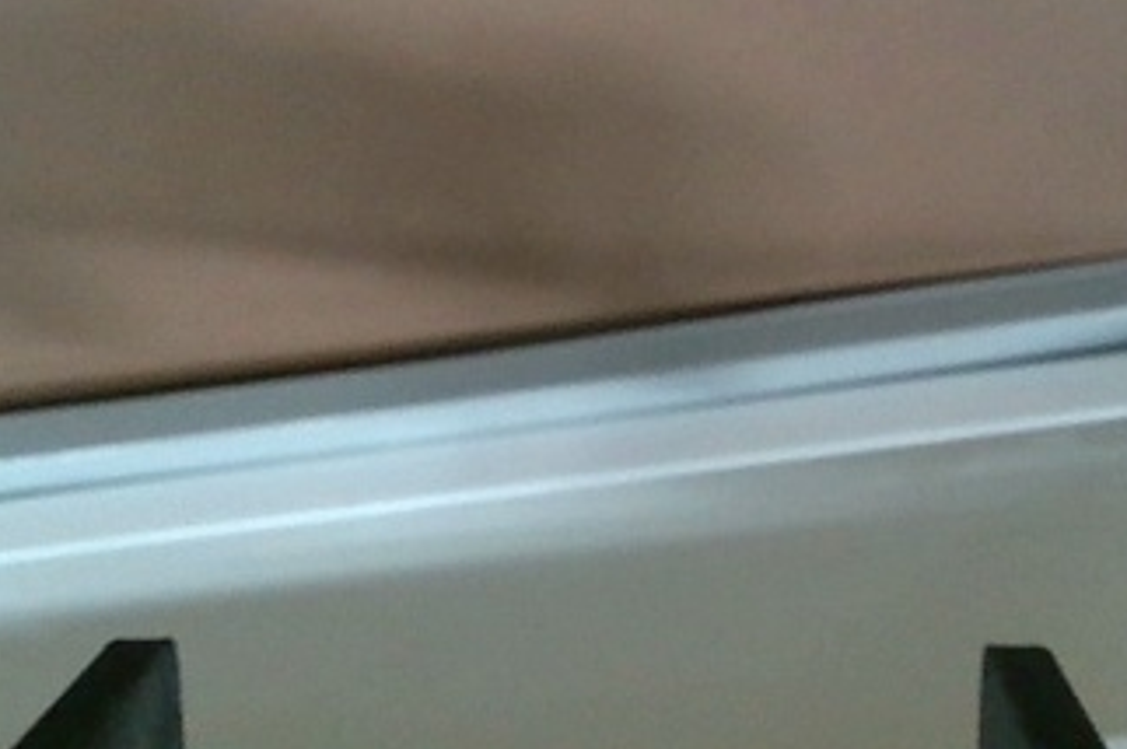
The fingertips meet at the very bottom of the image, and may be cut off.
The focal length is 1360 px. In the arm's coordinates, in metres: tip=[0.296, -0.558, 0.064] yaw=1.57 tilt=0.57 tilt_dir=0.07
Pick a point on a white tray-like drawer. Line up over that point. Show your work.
White tray-like drawer: pixel (586, 369)
Going straight down, the gripper lands at: (578, 307)
Error right in the image ≈ 0.001 m
Error up in the image ≈ -0.005 m
Image right, in the arm's axes = (cos(yaw), sin(yaw)) = (cos(1.57), sin(1.57)) = (0.001, 1.000)
Image up, in the arm's axes = (-sin(yaw), cos(yaw)) = (-1.000, 0.001)
Move = error right × image right + error up × image up = 0.001 × (0.001, 1.000) + (-0.005) × (-1.000, 0.001) = (0.005, 0.001) m
Goal = tip + move = (0.296, -0.558) + (0.005, 0.001) = (0.301, -0.557) m
Distance to move = √(0.005² + 0.001²) = 0.005 m
Already lined up (within 0.02 m)? 0.005 < 0.02, so yes
